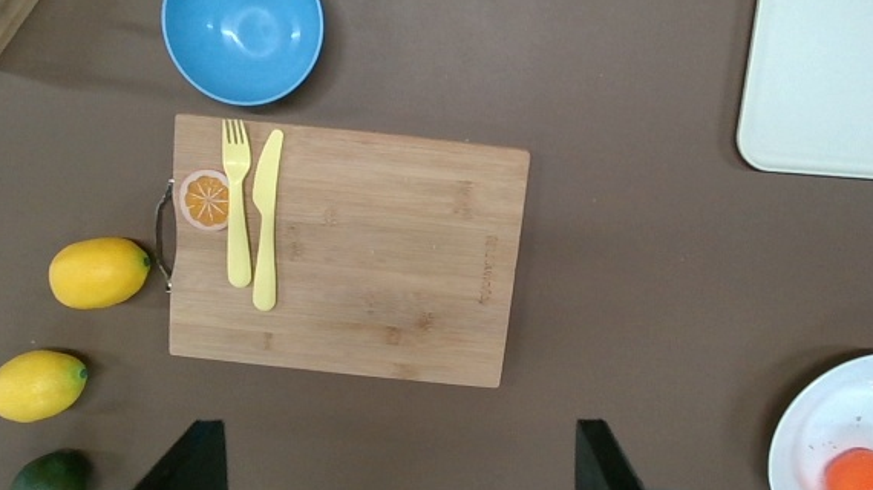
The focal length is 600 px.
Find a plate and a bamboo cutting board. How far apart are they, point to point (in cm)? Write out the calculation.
Plate: at (829, 424), depth ≈ 61.2 cm
Bamboo cutting board: at (345, 247), depth ≈ 57.0 cm
Gap across the image ≈ 53.0 cm
Depth gap = 61.2 - 57.0 = 4.2 cm
Distance = √(gap across the image² + depth gap²) = √(53.0² + 4.2²) = 53.2 cm
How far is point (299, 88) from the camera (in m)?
0.558
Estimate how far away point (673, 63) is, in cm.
55.5
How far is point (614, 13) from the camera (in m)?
0.547
